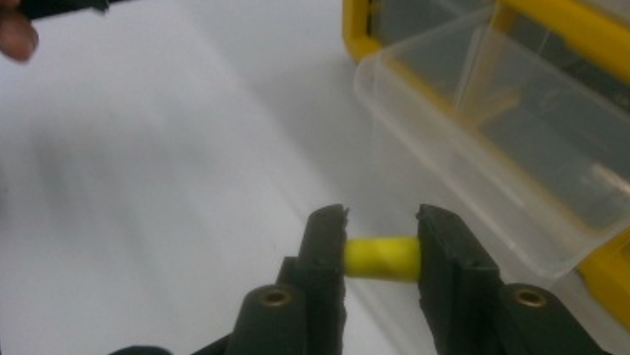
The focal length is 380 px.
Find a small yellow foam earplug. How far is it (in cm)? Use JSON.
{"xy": [379, 259], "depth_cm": 9.4}
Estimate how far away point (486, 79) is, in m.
0.204
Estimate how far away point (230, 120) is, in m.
0.291
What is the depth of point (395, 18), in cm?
28.3
